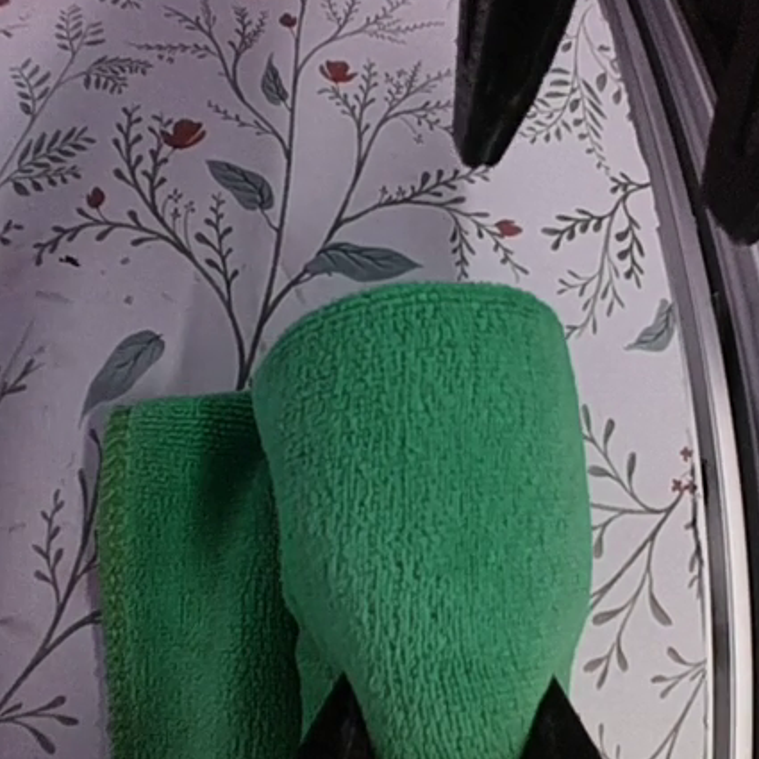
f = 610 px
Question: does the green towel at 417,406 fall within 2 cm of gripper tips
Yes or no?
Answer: no

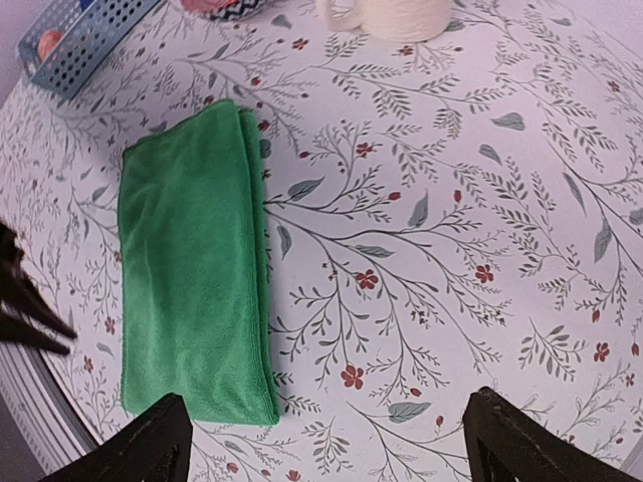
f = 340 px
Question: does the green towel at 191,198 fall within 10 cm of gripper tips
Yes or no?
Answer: no

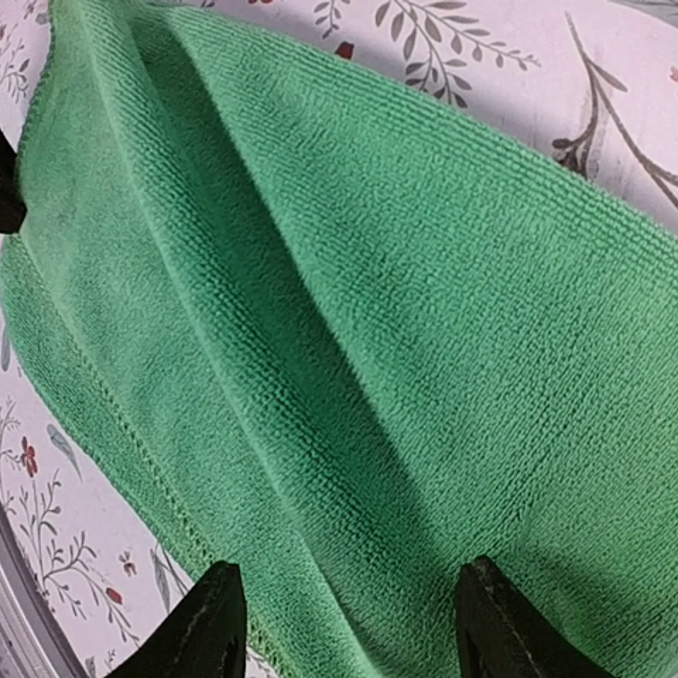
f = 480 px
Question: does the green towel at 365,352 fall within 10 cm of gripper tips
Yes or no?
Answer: yes

